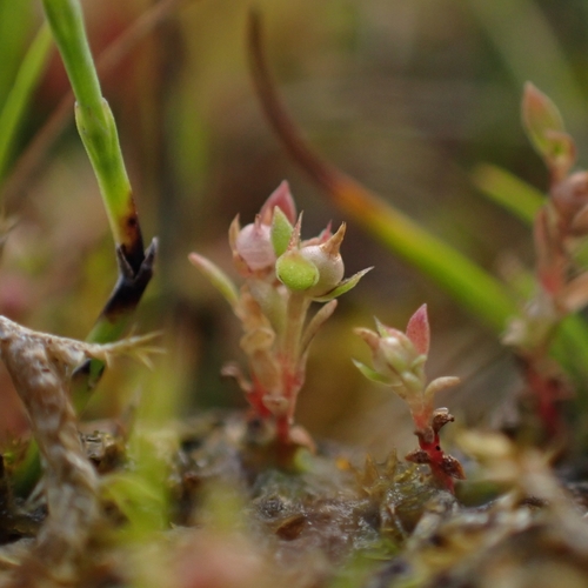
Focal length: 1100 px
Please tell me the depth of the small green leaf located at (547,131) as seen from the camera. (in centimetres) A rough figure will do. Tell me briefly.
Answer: The distance between the lens and the small green leaf located at (547,131) is 8 cm.
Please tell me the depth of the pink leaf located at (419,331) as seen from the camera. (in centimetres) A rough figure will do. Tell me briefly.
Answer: The distance between the lens and the pink leaf located at (419,331) is 7 cm.
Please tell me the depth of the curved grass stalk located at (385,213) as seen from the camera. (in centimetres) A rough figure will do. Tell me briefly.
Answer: The distance between the lens and the curved grass stalk located at (385,213) is 11 cm.
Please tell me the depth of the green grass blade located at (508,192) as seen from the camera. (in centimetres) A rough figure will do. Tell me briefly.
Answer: The distance between the lens and the green grass blade located at (508,192) is 10 cm.
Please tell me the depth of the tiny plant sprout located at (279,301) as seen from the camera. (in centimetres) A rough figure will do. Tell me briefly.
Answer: The distance between the lens and the tiny plant sprout located at (279,301) is 7 cm.
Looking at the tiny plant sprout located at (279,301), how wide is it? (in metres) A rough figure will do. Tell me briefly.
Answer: The breadth of the tiny plant sprout located at (279,301) is about 0.01 m.
